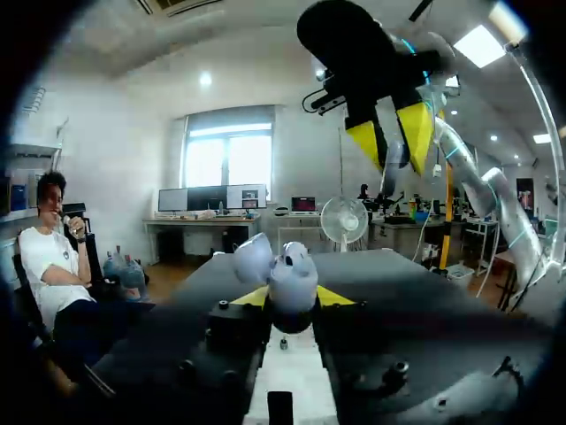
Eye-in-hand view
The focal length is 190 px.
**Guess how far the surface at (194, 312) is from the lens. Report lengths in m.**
0.275

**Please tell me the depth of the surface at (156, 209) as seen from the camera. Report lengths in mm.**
2410

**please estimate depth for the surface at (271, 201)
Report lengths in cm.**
277.1

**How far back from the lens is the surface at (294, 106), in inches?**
106.3

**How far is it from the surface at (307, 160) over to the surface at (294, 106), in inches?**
38.4

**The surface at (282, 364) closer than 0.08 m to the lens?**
nope

